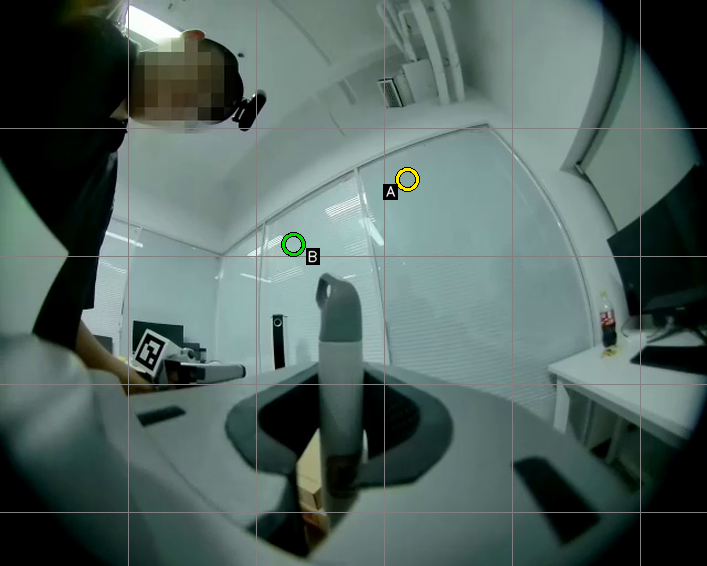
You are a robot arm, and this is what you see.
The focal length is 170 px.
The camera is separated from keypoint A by one hundred centimetres.
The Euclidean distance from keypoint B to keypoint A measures one hundred three centimetres.
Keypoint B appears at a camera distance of one hundred thirty-nine centimetres.
